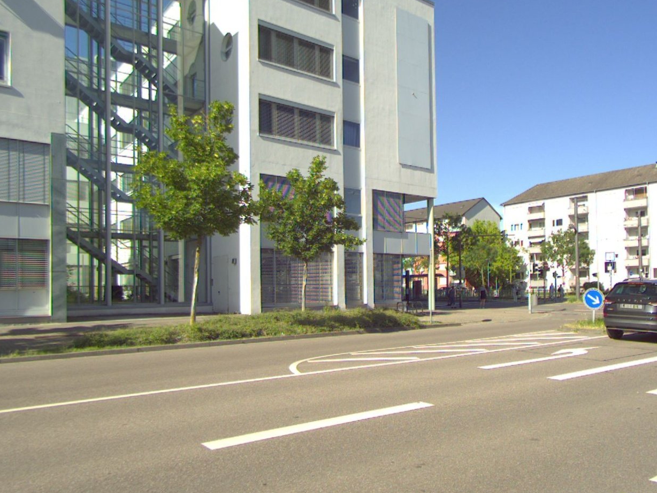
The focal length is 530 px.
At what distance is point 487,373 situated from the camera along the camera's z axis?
27.4ft

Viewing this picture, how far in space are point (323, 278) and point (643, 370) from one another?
2010 centimetres

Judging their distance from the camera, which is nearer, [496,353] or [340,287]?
[496,353]

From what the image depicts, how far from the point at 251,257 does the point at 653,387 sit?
19727 mm

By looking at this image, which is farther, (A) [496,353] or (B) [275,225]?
(B) [275,225]

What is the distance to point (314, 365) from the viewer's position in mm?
9214

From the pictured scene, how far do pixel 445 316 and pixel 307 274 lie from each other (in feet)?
25.2

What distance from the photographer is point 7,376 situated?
895 centimetres

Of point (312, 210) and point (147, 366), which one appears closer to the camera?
point (147, 366)

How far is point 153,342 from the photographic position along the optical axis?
1362 centimetres

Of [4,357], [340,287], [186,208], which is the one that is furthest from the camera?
[340,287]

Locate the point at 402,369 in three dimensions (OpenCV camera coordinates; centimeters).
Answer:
(128, 203, 900)

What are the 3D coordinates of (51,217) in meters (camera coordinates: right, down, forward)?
(-10.50, -1.04, 20.22)

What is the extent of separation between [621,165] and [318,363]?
84717 millimetres

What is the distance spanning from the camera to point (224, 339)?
49.0 feet

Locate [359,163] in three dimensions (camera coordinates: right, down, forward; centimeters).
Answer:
(176, -447, 2988)

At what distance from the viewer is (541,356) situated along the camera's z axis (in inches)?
408

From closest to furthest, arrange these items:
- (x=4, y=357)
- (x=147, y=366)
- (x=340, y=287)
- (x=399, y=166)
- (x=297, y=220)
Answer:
(x=147, y=366) < (x=4, y=357) < (x=297, y=220) < (x=340, y=287) < (x=399, y=166)

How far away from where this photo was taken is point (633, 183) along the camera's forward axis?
244 ft

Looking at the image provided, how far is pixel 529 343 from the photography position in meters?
12.4

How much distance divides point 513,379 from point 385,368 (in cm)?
212

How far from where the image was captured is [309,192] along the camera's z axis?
74.6ft

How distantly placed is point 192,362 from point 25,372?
281 centimetres
